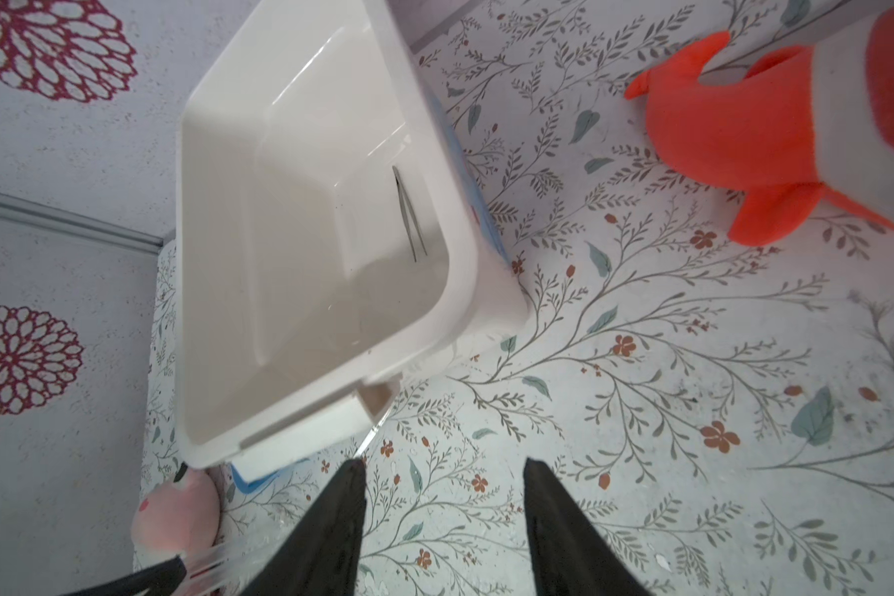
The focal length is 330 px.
Does a tool sliding straight from the orange plush toy located at x=811, y=132 to the metal tweezers located at x=403, y=194 move toward the image's left edge?
(A) no
(B) yes
(B) yes

If the orange plush toy located at x=811, y=132 were perfectly sharp in this shot, would any blur on the metal tweezers located at x=403, y=194 come from it being behind the focus or in front of the focus?
(A) behind the focus
(B) in front of the focus
(A) behind the focus

Someone named the side of the orange plush toy located at x=811, y=132 that the metal tweezers located at x=403, y=194 is on and got it right. Which side did they name, right or left?
(A) left
(B) right
(A) left

